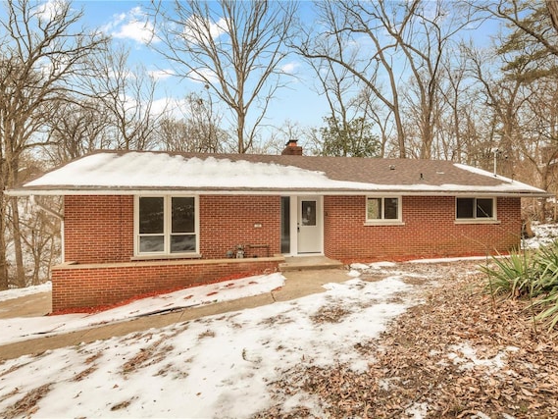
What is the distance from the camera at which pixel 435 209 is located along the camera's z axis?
10980 millimetres

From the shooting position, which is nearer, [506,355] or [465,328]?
[506,355]

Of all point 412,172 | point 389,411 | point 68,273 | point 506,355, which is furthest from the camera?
point 412,172

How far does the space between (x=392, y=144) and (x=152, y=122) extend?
1935 centimetres

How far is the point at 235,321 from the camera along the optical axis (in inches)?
219

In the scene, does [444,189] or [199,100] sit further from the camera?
[199,100]

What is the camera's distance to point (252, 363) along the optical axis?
3.91 metres

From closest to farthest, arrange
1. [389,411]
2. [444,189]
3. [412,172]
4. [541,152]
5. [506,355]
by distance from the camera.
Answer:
1. [389,411]
2. [506,355]
3. [444,189]
4. [412,172]
5. [541,152]

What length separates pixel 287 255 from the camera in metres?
10.5

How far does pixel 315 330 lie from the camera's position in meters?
4.75

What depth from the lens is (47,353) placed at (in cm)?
558

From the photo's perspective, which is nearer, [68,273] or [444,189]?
[68,273]

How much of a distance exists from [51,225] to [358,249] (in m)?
18.1

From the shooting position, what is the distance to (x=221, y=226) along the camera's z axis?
32.4ft

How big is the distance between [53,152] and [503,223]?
26101 millimetres

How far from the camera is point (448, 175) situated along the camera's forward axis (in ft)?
40.3

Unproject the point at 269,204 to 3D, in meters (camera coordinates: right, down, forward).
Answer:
(-0.31, -0.16, 10.21)

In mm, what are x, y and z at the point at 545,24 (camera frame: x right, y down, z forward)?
(12269, -8514, 13875)

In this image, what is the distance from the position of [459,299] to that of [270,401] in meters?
3.80

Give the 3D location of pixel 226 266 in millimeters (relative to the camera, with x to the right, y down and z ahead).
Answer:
(-1539, 1667, 9051)

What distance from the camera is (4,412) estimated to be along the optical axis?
3.76 m

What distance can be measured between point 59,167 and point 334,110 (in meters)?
19.0

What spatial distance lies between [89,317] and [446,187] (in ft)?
37.4
